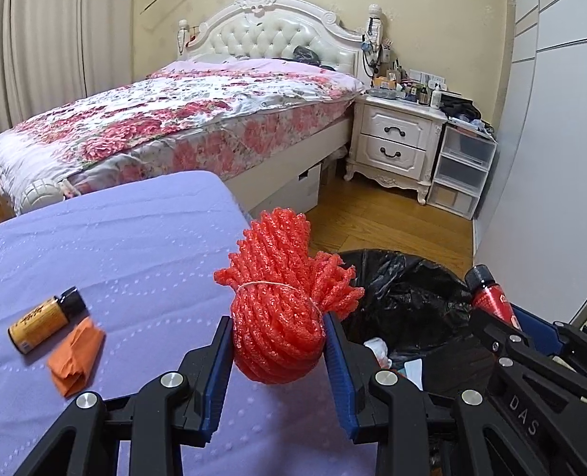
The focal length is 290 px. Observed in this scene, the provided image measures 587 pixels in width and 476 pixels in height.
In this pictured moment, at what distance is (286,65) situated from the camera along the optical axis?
1.575 m

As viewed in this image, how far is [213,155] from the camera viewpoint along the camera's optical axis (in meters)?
0.776

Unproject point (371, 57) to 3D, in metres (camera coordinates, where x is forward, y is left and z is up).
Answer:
(1.651, -0.537, 1.219)

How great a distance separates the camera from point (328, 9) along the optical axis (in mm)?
1643

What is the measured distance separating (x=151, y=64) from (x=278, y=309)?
353.9 centimetres

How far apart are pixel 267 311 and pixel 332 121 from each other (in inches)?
57.89

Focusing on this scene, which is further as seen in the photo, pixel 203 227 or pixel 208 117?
pixel 208 117

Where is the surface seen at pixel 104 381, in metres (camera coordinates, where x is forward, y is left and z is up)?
(0.138, 0.117, -0.089)

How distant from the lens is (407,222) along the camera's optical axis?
4.947 ft

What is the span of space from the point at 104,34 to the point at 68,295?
10.468ft

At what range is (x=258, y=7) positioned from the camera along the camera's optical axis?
1.782 metres

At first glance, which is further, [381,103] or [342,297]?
[381,103]

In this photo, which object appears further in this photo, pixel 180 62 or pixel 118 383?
pixel 180 62

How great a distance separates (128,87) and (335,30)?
1.483 meters

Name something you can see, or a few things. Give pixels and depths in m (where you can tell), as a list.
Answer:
- orange bottle [45, 320]: 0.149 m
- floral bed [178, 121]: 0.673 m
- purple-covered table [19, 416]
- red bottle [490, 296]: 0.152 m
- orange paper scrap [76, 355]: 0.134 m
- white nightstand [393, 141]: 1.564 m

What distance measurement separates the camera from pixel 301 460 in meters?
0.117

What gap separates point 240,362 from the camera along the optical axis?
0.342 ft

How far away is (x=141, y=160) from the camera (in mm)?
570
